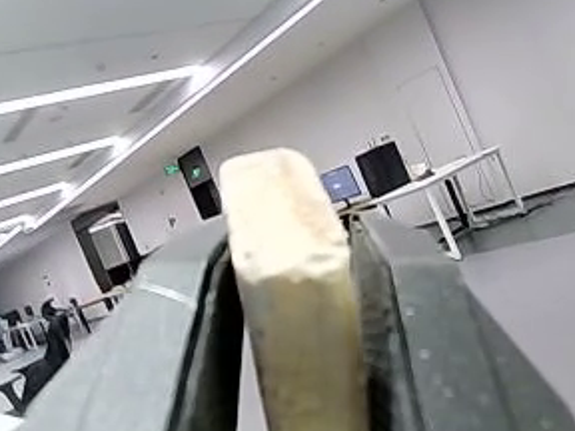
Prompt: Work out how far pixel column 404, row 352 is from the camera's viewpoint.
Response: 6 cm

Prompt: How far away from the viewer does pixel column 200, row 250 sit?
Response: 8 cm

Prompt: Quick sanity check: pixel column 334, row 334 more than 3 cm out from the camera?
Response: yes

Prompt: Say the depth of pixel column 284, row 422.
Response: 8 cm

Prompt: How far back from the lens is pixel column 472, row 416?
Response: 6 cm

